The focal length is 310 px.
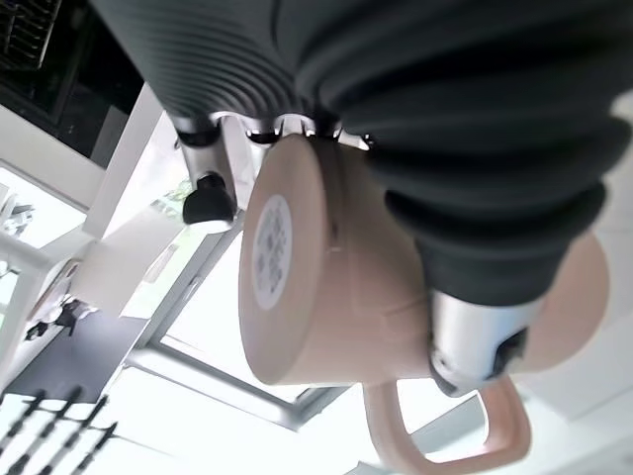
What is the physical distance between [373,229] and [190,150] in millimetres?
89

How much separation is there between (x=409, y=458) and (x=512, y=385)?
5.1 centimetres

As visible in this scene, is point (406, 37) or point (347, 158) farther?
point (347, 158)

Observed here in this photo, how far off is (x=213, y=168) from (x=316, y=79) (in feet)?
0.268

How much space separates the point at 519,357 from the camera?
8.4 cm

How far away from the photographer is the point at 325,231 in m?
0.081

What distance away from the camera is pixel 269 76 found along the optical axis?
0.088 m

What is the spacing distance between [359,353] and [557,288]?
66 millimetres

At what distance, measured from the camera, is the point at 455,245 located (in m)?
0.064

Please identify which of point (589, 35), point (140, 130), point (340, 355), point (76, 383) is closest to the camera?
point (589, 35)

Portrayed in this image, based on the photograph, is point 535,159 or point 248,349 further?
point 248,349

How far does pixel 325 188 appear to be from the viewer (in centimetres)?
8.3

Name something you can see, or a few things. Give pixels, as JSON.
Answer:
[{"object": "handle", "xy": [444, 445]}, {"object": "pink mug", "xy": [326, 296]}]

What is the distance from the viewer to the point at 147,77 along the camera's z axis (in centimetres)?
9.3

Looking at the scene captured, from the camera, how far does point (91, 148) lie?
1.771 feet

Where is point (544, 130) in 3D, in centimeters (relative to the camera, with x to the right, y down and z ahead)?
(3.6, -2.0, 5.0)

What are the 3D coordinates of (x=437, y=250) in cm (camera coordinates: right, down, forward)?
(2.6, -0.1, 7.0)

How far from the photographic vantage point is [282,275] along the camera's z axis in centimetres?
9.7
